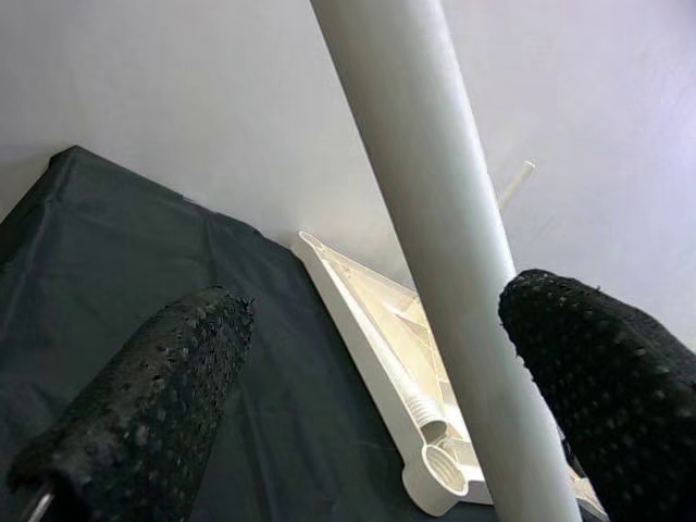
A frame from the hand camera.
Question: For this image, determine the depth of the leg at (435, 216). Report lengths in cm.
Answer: 12.6 cm

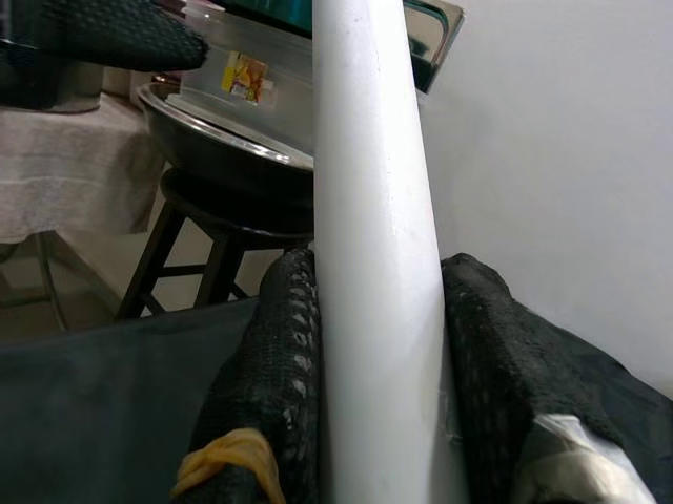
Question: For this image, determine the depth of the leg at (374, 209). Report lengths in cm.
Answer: 8.3 cm

